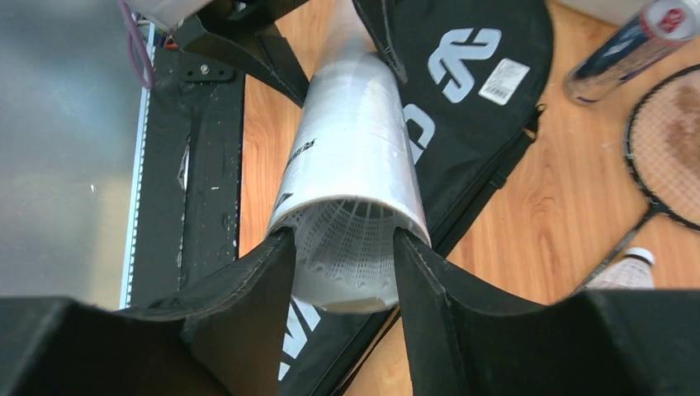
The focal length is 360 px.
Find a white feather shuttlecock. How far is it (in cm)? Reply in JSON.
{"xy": [347, 268], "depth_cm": 16.2}
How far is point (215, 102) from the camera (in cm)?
44.5
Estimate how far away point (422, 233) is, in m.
0.127
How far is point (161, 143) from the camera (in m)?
0.432
